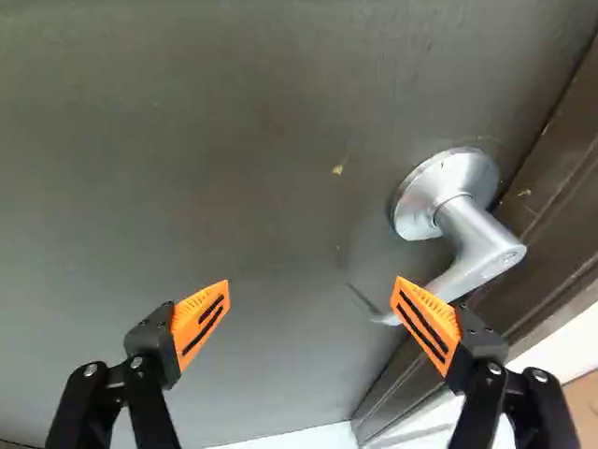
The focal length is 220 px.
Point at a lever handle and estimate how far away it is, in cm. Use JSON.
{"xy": [485, 252], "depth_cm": 13.4}
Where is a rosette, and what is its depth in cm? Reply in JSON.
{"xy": [448, 178], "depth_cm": 16.3}
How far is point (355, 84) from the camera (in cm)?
12.5
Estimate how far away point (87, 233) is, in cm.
15.9
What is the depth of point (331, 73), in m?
0.12
